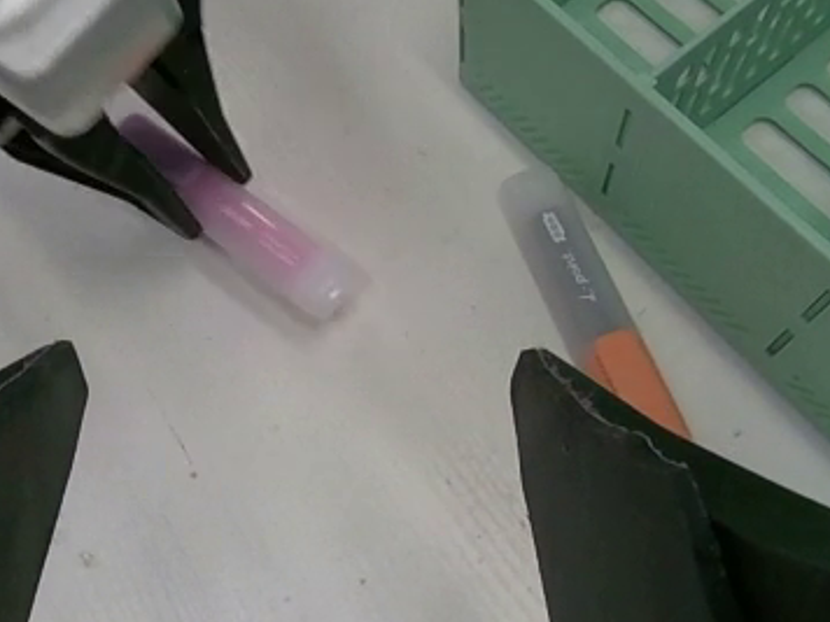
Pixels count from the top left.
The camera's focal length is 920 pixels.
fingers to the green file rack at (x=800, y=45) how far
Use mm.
296 mm.
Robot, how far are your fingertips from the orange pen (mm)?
203 mm.
